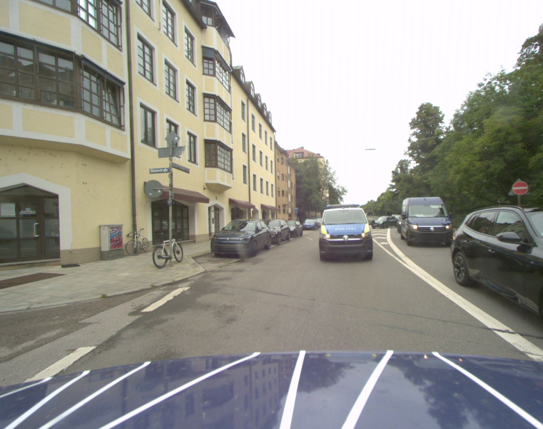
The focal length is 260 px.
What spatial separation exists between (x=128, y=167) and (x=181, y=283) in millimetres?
6835

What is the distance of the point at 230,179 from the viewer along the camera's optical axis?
67.7 feet

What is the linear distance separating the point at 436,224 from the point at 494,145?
10.4 m

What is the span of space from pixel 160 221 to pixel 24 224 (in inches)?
217

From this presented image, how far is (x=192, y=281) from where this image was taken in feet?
25.7

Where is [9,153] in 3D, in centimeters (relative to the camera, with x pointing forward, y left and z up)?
(897, 779, 183)

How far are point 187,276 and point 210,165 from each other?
12016mm

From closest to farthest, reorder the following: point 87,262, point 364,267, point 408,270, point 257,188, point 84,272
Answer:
point 408,270
point 364,267
point 84,272
point 87,262
point 257,188

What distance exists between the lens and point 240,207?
22.8m

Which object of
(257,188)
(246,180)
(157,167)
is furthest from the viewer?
(257,188)

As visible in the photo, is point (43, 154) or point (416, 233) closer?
point (43, 154)

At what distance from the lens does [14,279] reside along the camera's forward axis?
828 centimetres

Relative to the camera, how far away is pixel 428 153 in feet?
135

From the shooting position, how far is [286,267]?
9129 mm

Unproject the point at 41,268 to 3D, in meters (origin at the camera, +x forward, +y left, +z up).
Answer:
(9.28, 7.24, -1.74)

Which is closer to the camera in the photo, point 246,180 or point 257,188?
point 246,180

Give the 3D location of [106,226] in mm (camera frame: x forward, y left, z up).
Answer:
(10823, 6210, -459)

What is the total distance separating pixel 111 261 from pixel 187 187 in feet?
22.3

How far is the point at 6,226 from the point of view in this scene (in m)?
9.23

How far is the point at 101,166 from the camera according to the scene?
35.3ft

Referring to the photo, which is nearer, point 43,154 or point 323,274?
point 323,274

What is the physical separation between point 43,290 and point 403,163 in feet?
234

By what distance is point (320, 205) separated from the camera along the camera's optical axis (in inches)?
2136
